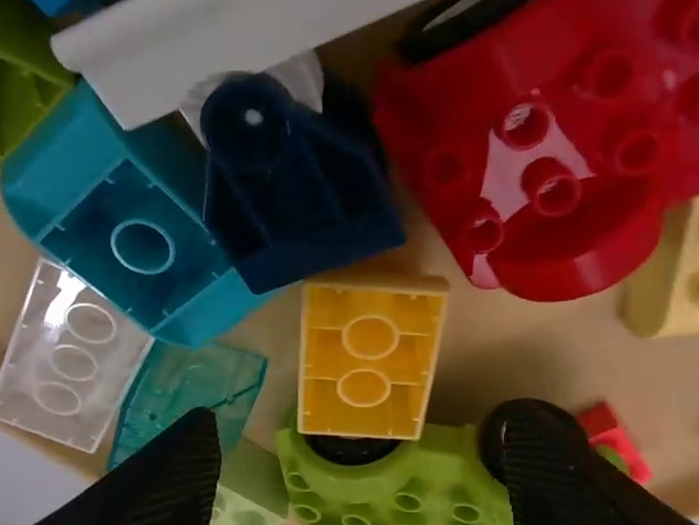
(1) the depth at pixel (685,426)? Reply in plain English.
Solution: Pixel (685,426) appears at a camera distance of 16.5 cm.
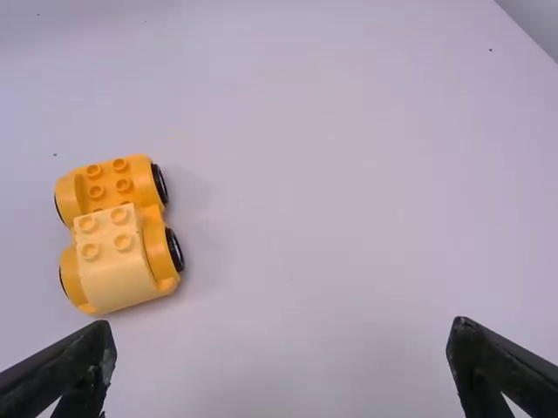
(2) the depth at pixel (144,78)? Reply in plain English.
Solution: Pixel (144,78) appears at a camera distance of 28.1 cm.
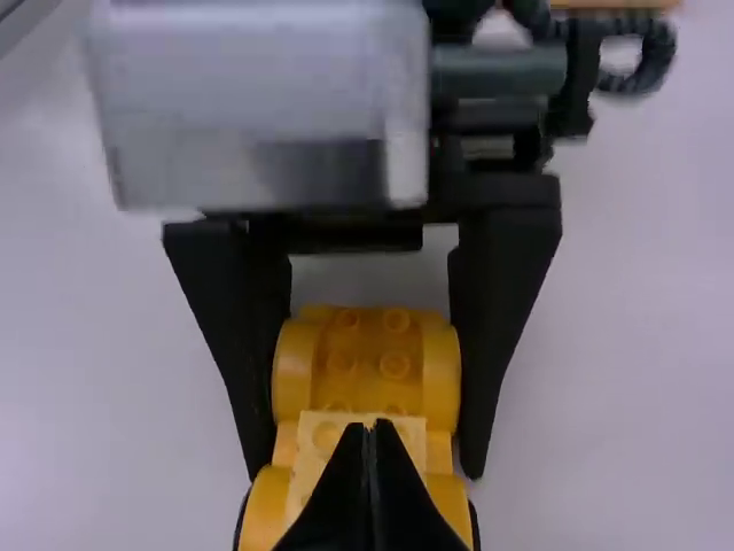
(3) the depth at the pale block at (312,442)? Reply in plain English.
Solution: The pale block at (312,442) appears at a camera distance of 11.1 cm.
